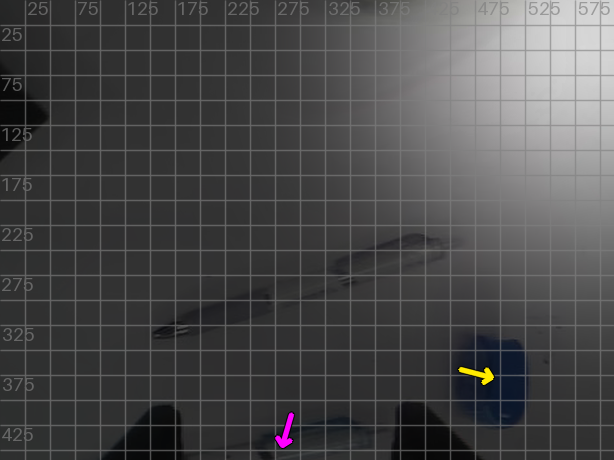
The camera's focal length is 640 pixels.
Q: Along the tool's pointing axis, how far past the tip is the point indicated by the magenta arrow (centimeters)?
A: About 14.1 centimetres
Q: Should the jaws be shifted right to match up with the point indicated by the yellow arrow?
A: Yes
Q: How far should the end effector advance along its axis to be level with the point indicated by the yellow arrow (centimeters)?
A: About 13.4 centimetres
